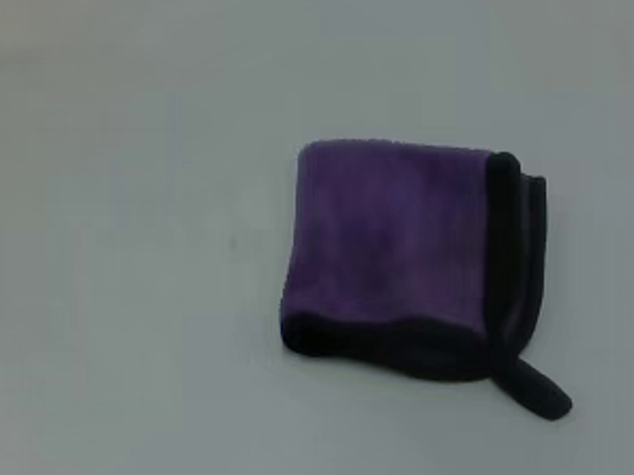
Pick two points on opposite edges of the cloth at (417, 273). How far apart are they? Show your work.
Real span ≈ 11.1 cm
Edges: (290, 258), (543, 288)
Apparent span = √((543 - 290)² + (288 - 258)²) = 255 px
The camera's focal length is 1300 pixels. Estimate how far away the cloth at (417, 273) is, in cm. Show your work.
Depth = focal length × real span / apparent span = 1300 × 11.1 / 255 = 56.6 cm
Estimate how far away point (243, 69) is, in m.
0.65
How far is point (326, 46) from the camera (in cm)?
66.1
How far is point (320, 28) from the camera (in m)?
0.67
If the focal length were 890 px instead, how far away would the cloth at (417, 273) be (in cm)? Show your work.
Depth = focal length × real span / apparent span = 890 × 11.1 / 255 = 38.7 cm
